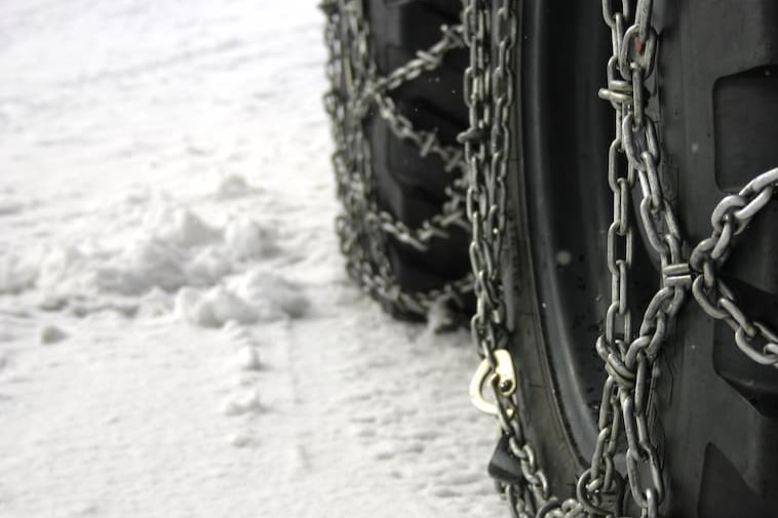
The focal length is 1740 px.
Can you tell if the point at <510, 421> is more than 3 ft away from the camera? yes
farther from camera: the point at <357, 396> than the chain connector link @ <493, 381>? yes
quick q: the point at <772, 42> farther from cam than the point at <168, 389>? no
